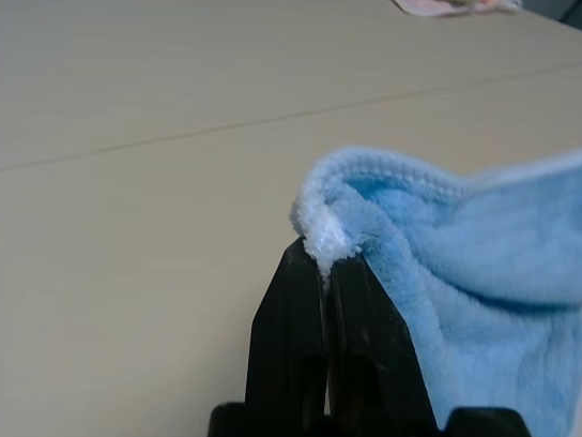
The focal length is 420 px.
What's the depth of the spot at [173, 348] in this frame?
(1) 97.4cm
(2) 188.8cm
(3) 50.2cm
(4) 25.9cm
4
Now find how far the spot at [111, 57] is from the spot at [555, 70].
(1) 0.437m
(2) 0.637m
2
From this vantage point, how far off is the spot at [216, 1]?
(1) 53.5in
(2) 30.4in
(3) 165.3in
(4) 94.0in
2
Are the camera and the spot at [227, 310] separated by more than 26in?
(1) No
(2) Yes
1
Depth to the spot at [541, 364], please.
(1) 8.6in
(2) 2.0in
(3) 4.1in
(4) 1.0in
1
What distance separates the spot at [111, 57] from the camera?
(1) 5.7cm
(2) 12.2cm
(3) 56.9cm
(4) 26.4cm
3
